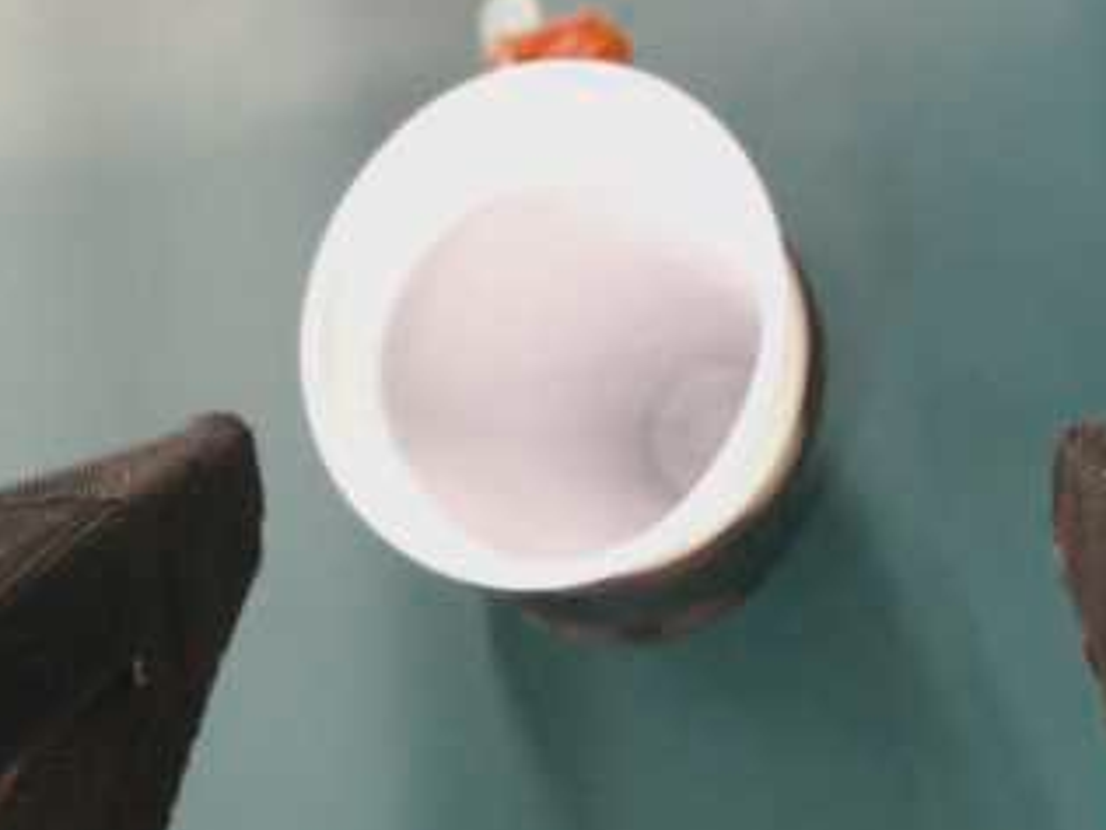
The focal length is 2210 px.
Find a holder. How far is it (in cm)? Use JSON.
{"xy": [691, 572], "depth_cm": 35.4}
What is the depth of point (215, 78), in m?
0.43
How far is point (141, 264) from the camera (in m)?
0.42
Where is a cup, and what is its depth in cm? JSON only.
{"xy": [558, 348], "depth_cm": 37.9}
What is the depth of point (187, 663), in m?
0.12
